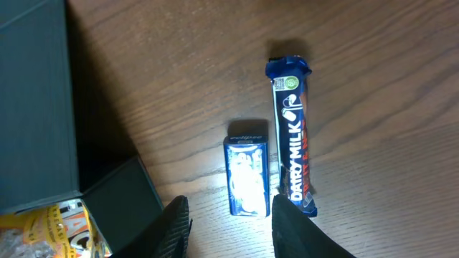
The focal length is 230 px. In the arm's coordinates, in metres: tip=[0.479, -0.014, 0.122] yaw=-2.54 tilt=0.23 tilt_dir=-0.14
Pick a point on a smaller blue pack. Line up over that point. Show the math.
Smaller blue pack: at (246, 147)
Going straight down, the gripper lands at: (251, 128)
Error right in the picture ~ -0.003 m
Error up in the picture ~ -0.013 m
Picture right, in the arm's axes = (cos(yaw), sin(yaw)) = (cos(-2.54), sin(-2.54)) = (-0.824, -0.566)
Picture up, in the arm's axes = (-sin(yaw), cos(yaw)) = (0.566, -0.824)
Move = error right * picture right + error up * picture up = -0.003 * (-0.824, -0.566) + (-0.013) * (0.566, -0.824) = (-0.005, 0.012) m
Goal = tip + move = (0.479, -0.014) + (-0.005, 0.012) = (0.474, -0.002) m
Distance to move = sqrt((-0.005)**2 + 0.012**2) = 0.013 m
Already lined up (within 0.02 m)? 0.013 < 0.02, so yes
